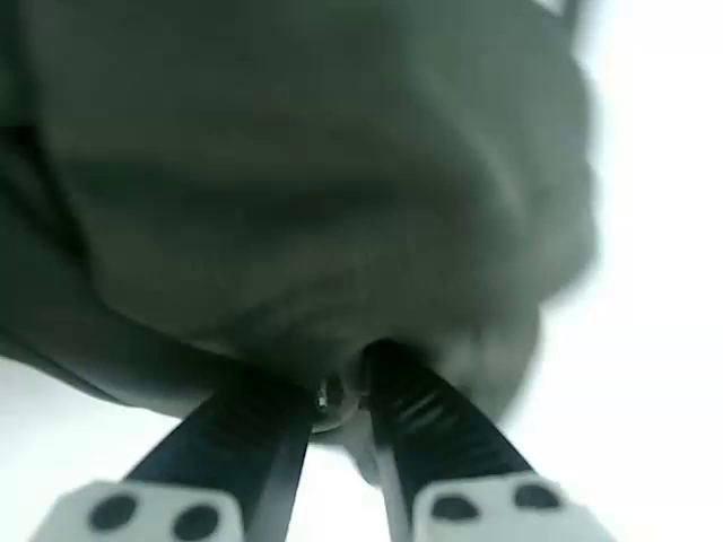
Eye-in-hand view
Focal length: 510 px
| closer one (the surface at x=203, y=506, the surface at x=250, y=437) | The surface at x=203, y=506. |
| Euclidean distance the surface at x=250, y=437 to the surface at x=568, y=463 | 0.12 m. |
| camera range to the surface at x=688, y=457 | 0.18 m. |
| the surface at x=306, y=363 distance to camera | 0.12 m. |
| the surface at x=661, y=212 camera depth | 0.16 m. |
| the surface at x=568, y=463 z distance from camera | 0.17 m. |
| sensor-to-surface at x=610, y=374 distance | 0.17 m. |
